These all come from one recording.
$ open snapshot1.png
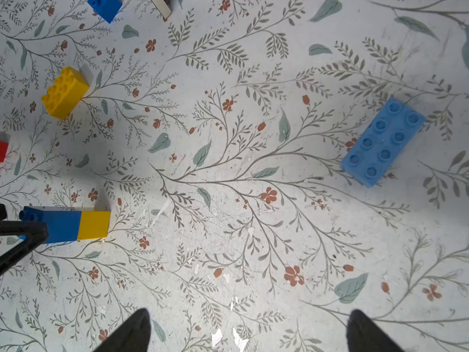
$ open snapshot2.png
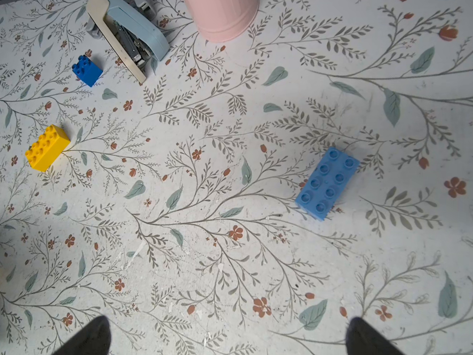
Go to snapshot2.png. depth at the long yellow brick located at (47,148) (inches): 14.3
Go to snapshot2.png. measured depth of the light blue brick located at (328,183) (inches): 9.3
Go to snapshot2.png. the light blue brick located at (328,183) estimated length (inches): 2.6
